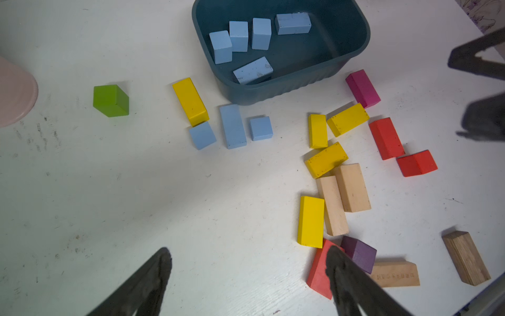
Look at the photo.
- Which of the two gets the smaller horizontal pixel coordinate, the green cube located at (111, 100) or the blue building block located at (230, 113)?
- The green cube.
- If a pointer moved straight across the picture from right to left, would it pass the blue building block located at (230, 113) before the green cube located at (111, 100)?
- Yes.
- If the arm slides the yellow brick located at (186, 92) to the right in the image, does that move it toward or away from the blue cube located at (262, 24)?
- Toward.
